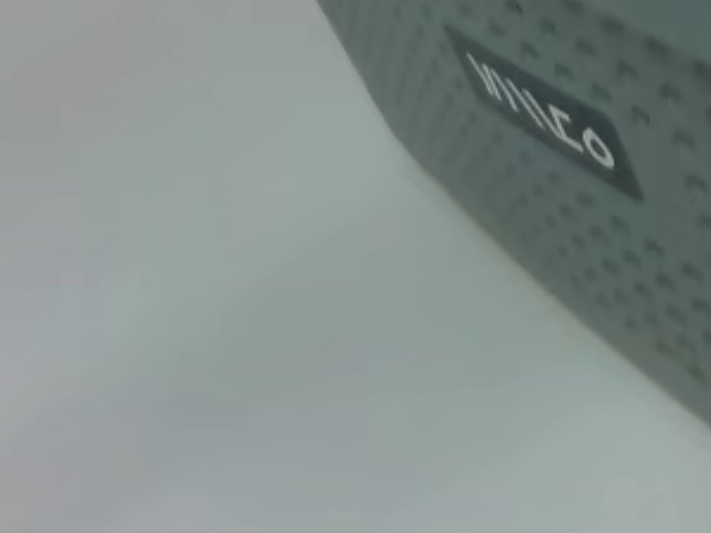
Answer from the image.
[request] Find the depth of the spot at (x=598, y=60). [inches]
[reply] 9.5
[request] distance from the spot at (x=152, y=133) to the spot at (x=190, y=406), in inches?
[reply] 5.0
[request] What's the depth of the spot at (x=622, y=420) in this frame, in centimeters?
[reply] 34.9
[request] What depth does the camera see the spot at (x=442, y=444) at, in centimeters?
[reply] 36.7
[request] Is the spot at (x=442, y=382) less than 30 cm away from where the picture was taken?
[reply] No
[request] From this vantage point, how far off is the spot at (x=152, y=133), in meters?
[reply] 0.504
